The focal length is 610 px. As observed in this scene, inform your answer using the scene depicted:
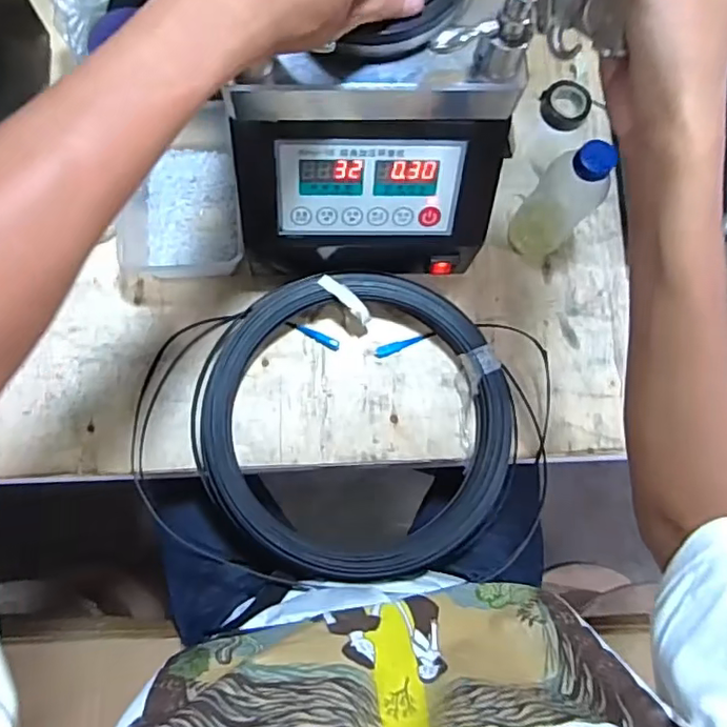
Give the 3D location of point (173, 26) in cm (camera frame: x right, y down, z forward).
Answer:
(-9.3, -16.5, 29.4)

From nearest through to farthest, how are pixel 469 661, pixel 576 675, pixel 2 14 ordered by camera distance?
pixel 576 675, pixel 469 661, pixel 2 14

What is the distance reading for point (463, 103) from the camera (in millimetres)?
673

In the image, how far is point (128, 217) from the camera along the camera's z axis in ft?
2.071

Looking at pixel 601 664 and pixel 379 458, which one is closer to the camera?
pixel 601 664

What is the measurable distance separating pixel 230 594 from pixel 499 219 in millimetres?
492

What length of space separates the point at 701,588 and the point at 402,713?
17.3 centimetres

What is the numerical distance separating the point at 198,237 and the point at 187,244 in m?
0.014

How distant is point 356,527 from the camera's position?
1315 mm

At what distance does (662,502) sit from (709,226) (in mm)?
172

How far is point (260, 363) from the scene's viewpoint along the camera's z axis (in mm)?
624

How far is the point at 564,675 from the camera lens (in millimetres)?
341

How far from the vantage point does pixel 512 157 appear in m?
0.695

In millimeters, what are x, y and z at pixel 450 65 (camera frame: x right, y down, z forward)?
(62, -212, 435)

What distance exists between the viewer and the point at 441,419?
24.49 inches

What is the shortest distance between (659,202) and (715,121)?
1.62 inches

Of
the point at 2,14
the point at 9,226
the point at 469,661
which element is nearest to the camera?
the point at 9,226

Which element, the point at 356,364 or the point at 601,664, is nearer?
the point at 601,664

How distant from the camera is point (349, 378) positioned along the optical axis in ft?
2.054

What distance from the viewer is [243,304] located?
2.068 ft

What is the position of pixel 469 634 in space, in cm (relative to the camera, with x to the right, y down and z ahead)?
(6.8, 17.4, 39.0)

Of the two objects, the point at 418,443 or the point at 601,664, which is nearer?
the point at 601,664

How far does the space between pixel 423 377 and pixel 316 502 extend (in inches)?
29.83
